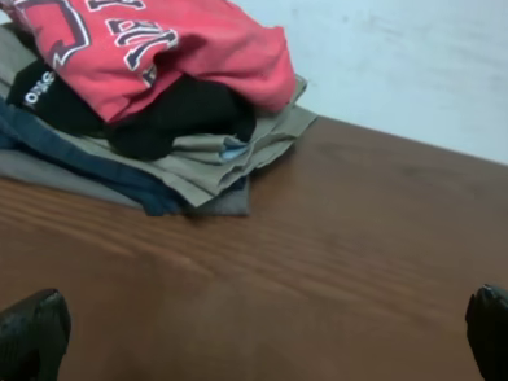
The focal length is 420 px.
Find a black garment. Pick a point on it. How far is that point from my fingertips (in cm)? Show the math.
Where the fingertips would meet: at (265, 309), depth ≈ 9.5 cm
Black garment: at (198, 106), depth ≈ 35.0 cm
Forward = object depth - fingertip depth = 35.0 - 9.5 = 25.5 cm
Right of the fingertips ≈ -5.8 cm
Down from the fingertips ≈ -7.8 cm
Total distance = sqrt(forward^2 + right^2 + down^2) = sqrt(25.5^2 + (-5.8)^2 + (-7.8)^2) = 27.3 cm
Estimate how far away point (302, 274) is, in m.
0.34
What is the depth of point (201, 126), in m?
0.36
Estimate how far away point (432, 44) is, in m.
0.56
